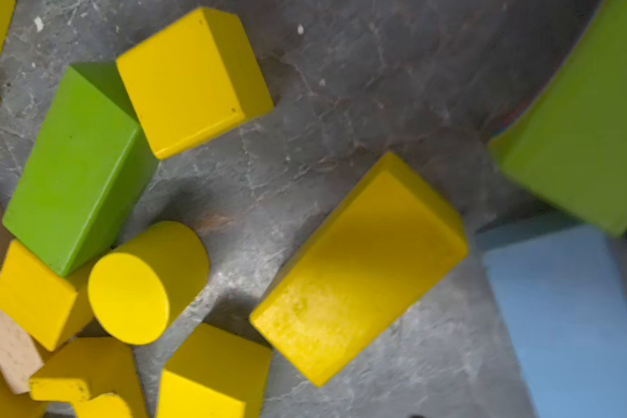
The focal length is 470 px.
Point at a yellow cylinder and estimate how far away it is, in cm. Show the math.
Location: (150, 277)
Edge pixels: (98, 319), (205, 247)
Apparent span = sqrt((205 - 98)^2 + (319 - 247)^2) = 129 px
True span: about 4.2 cm
Depth = focal length * true span / apparent span = 470 * 4.2 / 129 = 15.3 cm
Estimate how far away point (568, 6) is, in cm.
12.1
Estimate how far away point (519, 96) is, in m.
0.13
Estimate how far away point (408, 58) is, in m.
0.14
